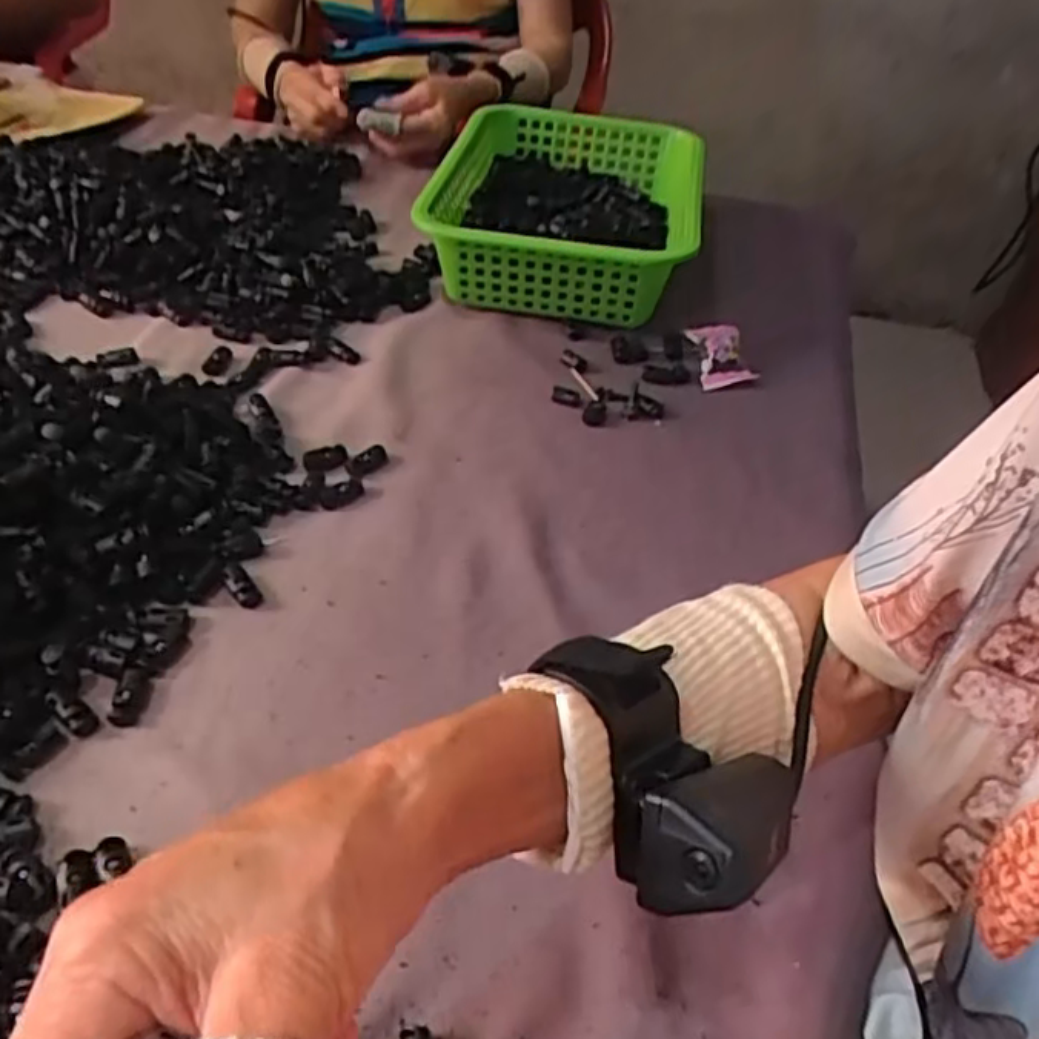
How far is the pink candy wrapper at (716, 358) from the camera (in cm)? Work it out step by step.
Edge pixels: (711, 325), (732, 387)
Real span ≈ 5.1 cm
Span in pixels = √((732 − 711)² + (387 − 325)²) = 65 px
Focal length ≈ 890 px
Distance = focal length × real span / span in pixels = 890 × 5.1 / 65 = 69.8 cm
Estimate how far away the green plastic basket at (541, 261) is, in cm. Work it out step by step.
Edge pixels: (411, 216), (701, 216)
Real span ≈ 25.8 cm
Span in pixels = 701 − 411 = 290 px
Distance = focal length × real span / span in pixels = 890 × 25.8 / 290 = 79.2 cm
